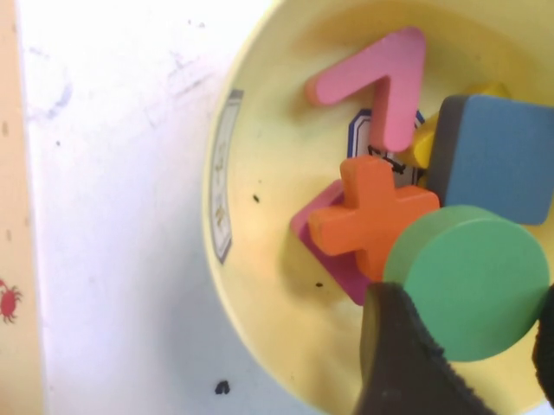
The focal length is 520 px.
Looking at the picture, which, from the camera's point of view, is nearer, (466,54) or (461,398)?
(461,398)

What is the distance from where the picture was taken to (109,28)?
0.141 metres

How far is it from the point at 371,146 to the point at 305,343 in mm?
60

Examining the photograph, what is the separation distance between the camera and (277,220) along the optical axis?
0.156 m

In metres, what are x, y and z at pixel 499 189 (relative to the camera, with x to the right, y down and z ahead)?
(0.059, -0.006, 0.142)

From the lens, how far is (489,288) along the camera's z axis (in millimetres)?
118

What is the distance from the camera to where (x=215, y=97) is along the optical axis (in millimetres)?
149

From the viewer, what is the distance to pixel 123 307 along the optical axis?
15.5 cm

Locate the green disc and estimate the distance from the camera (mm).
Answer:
(472,280), 117 mm

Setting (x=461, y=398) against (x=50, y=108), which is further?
(x=50, y=108)

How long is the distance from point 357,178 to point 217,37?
0.182ft

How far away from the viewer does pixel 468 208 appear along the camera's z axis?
0.392ft

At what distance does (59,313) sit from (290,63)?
9.7cm

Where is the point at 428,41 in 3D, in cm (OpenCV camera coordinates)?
(4.1, -4.8, 14.6)

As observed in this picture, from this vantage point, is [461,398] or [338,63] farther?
[338,63]

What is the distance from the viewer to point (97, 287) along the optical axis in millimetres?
153

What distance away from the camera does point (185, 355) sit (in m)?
0.161

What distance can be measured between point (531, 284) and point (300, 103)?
0.076 metres

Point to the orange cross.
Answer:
[372,217]
